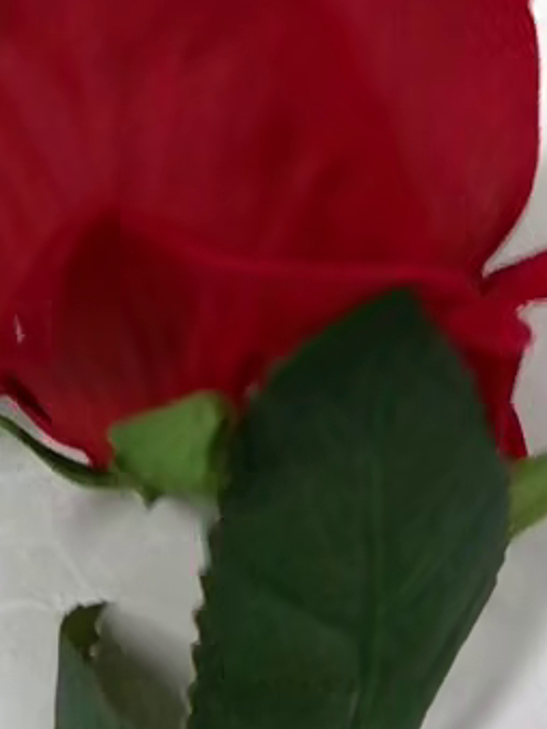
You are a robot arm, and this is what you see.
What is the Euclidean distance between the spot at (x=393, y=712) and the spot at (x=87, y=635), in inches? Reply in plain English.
2.6 inches
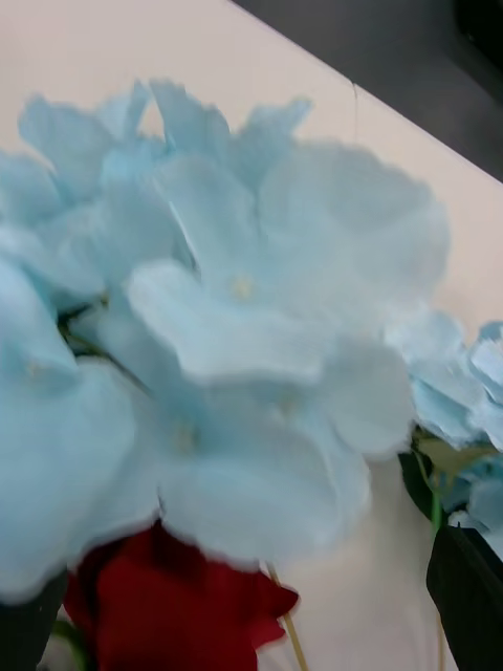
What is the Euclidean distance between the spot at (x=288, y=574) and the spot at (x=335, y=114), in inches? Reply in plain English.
11.8 inches
